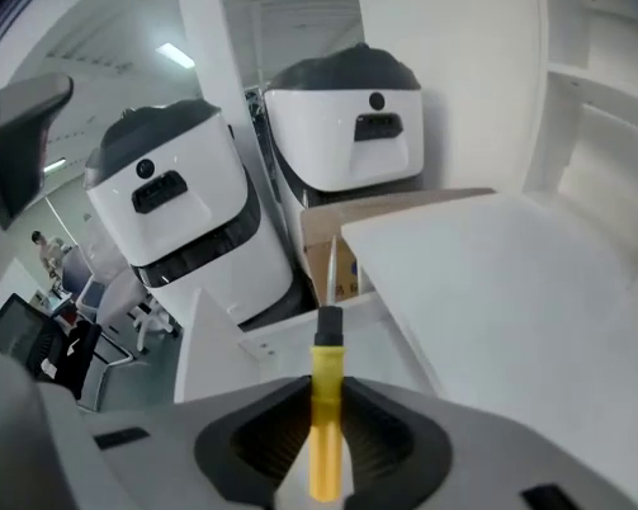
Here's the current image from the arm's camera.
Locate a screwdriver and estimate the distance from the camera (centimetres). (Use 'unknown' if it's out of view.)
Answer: 325,396, 8.9 cm
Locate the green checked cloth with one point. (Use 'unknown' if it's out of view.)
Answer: unknown
